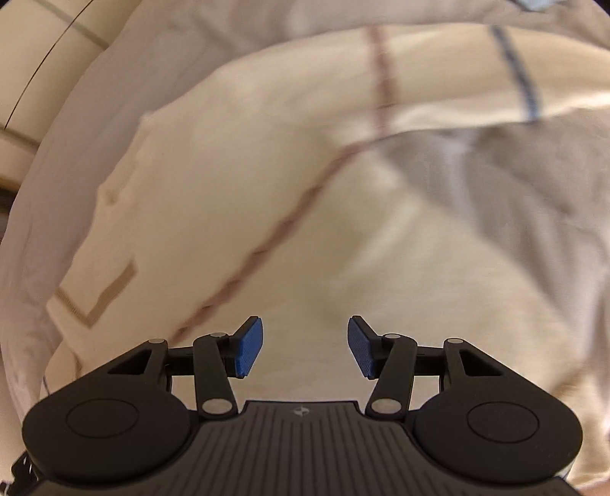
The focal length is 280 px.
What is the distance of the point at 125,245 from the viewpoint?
315 mm

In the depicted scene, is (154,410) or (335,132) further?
(335,132)

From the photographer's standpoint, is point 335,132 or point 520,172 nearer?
point 520,172

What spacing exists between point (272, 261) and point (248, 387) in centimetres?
10.2

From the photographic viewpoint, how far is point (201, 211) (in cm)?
27.4

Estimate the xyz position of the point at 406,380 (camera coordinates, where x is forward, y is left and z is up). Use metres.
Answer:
(0.067, -0.028, -0.032)

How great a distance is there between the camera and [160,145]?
31.7cm

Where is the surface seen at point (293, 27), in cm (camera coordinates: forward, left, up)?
(23.6, 0.9, 25.3)

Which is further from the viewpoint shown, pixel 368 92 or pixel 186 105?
pixel 186 105

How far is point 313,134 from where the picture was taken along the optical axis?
0.795ft

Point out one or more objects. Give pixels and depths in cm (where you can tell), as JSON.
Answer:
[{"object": "sheet", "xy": [514, 191], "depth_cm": 16.3}, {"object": "light blue garment", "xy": [533, 3]}]

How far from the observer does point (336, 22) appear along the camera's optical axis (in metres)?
0.222

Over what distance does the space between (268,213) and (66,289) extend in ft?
1.334

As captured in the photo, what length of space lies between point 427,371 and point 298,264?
0.140 metres

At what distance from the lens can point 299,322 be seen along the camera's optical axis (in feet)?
0.659

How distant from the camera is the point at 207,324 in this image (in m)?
0.240

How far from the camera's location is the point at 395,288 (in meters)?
0.179

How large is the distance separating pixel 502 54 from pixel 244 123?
10.99 inches
